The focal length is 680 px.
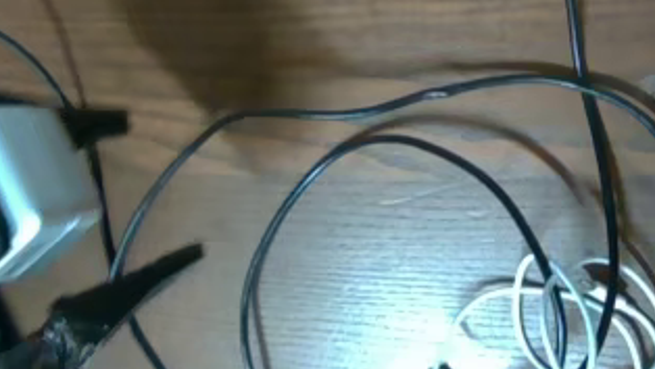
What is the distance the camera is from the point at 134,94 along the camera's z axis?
1.321ft

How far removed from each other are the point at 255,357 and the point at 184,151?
0.127 m

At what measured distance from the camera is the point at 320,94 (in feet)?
1.175

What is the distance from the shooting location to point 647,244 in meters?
0.309

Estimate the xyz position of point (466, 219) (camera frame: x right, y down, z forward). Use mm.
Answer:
(71, 18, 341)

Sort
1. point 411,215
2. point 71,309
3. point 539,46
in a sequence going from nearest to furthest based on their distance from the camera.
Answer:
1. point 71,309
2. point 539,46
3. point 411,215

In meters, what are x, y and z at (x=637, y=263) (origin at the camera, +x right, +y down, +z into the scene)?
(0.148, 0.038, 0.312)

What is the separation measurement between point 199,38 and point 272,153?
7.6 cm

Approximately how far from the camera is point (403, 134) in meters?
0.345

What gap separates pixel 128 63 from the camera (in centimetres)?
40.0

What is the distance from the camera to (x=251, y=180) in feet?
1.261

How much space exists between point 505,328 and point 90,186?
223 mm

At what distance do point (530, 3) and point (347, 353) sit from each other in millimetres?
212

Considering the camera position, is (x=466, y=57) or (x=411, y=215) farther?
(x=411, y=215)

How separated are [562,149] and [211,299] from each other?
0.721 feet

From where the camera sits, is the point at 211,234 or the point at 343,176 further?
the point at 211,234

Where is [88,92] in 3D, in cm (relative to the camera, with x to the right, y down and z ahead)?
(-14.1, -5.5, 41.5)

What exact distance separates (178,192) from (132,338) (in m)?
0.103

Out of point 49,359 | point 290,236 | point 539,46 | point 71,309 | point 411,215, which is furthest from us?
point 290,236

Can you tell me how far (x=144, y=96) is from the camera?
1.314 feet

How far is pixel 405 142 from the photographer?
1.133 feet

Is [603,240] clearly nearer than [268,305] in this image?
Yes

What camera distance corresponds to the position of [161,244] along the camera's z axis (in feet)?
1.367
